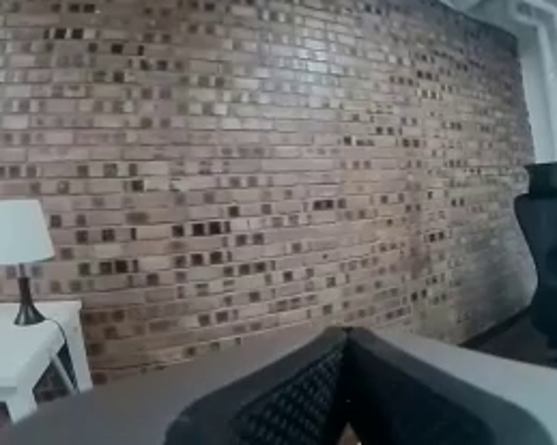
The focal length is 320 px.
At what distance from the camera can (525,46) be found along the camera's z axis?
1929 mm

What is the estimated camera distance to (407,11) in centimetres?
160.6

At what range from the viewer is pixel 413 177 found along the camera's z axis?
1651 millimetres

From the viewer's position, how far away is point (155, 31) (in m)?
1.20

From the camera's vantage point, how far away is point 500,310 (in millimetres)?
1947

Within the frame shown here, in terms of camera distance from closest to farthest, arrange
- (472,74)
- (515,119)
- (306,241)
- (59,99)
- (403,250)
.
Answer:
(59,99), (306,241), (403,250), (472,74), (515,119)

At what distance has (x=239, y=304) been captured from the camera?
1376 millimetres

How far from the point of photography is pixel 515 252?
1993 millimetres

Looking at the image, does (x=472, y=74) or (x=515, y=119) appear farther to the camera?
(x=515, y=119)

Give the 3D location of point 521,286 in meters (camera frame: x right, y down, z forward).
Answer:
(1.799, 0.557, 2.034)

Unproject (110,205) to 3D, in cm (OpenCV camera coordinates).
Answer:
(-63.5, -5.2, 120.0)

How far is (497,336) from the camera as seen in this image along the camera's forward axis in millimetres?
1922

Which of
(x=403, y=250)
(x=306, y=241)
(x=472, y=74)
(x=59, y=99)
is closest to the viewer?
(x=59, y=99)

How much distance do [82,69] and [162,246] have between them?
0.76m

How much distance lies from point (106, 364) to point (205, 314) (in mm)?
438

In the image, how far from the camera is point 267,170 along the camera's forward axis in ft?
4.56

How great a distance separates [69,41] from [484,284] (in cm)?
259.9

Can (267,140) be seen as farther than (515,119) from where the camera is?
No

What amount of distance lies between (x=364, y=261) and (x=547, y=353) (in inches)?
53.10

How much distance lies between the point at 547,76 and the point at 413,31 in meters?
1.12

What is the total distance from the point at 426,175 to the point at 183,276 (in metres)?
1.35

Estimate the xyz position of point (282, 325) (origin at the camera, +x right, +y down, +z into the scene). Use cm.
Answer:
(1.2, 45.9, 144.2)

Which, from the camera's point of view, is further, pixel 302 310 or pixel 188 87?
pixel 302 310
